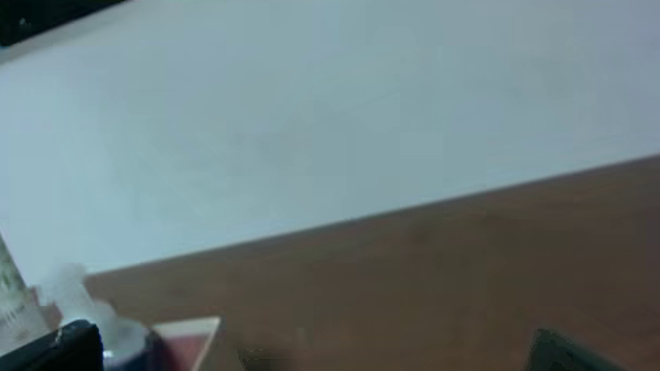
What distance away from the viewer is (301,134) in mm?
593

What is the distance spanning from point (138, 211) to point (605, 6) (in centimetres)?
66.8

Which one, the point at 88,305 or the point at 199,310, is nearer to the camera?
the point at 88,305

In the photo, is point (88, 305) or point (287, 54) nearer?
point (88, 305)

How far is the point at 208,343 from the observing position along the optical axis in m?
0.309

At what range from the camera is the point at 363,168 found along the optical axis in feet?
1.984

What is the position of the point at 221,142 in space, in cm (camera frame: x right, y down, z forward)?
(-15.2, -5.9, 61.0)

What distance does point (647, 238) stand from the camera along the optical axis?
1.404 feet

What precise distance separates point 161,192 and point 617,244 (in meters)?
0.575

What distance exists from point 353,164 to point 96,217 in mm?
418

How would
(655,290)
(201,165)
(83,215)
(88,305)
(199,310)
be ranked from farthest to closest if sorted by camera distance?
1. (83,215)
2. (201,165)
3. (199,310)
4. (655,290)
5. (88,305)

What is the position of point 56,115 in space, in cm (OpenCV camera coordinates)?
(-39.7, -10.1, 61.9)

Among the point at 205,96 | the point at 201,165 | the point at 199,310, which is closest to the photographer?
the point at 199,310

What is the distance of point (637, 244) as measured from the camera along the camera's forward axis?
42.6cm

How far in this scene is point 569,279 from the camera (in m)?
0.405

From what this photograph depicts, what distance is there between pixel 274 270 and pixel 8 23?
2.054ft

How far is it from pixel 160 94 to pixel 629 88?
586 millimetres

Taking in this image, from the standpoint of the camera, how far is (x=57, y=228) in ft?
2.295

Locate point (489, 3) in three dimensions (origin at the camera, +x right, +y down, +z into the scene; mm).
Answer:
(180, -206, 512)

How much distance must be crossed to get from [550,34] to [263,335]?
1.526 feet

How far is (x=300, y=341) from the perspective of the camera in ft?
1.387

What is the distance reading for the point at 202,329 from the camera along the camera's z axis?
1.101 ft

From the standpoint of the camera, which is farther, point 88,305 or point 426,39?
point 426,39
